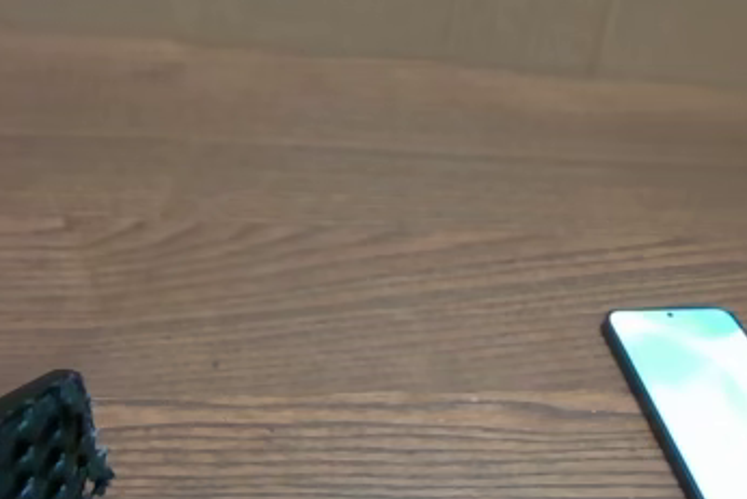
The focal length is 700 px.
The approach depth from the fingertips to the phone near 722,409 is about 16.7cm.
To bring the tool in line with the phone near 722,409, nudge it right.
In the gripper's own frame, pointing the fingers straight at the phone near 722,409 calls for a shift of 13.1cm to the right and 17.1cm down.
